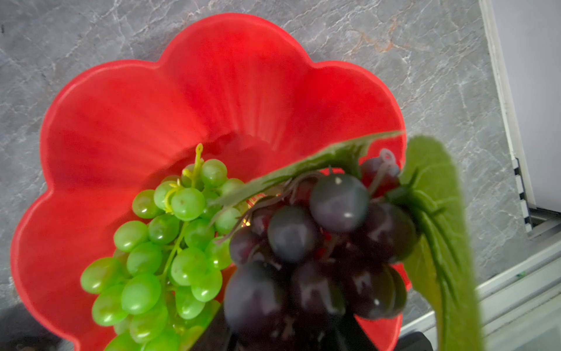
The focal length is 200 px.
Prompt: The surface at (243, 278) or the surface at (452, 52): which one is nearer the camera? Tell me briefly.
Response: The surface at (243, 278).

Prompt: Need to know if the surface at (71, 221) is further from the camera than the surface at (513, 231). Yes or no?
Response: No

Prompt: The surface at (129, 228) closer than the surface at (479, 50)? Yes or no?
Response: Yes

